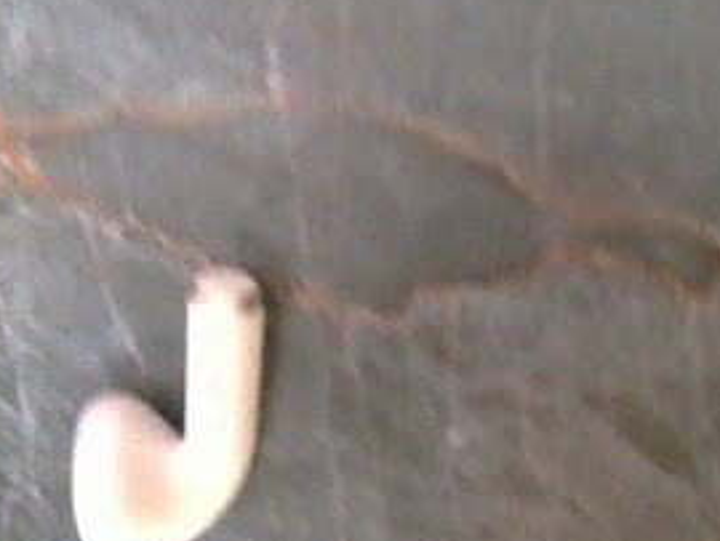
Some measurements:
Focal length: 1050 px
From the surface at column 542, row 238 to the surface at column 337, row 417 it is 2.7 cm.
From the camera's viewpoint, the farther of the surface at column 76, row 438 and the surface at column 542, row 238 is the surface at column 76, row 438.
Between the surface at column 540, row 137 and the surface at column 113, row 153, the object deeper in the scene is the surface at column 113, row 153.
